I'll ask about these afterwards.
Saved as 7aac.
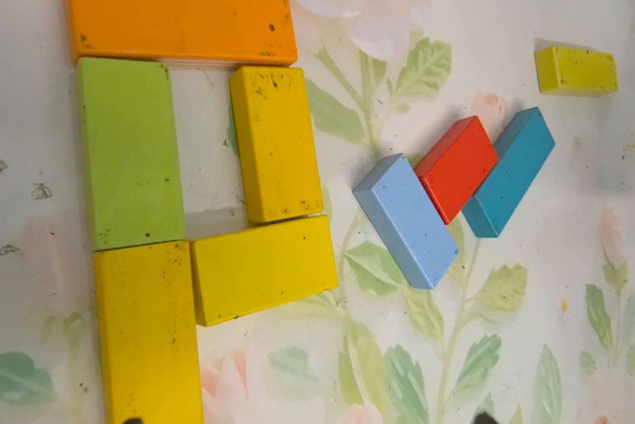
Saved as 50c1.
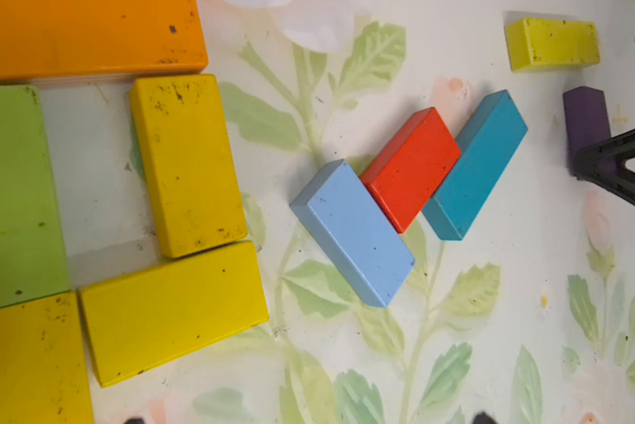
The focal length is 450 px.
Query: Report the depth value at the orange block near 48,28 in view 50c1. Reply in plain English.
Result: Somewhere near 141mm.
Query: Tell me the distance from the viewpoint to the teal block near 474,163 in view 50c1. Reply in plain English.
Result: That's 242mm.
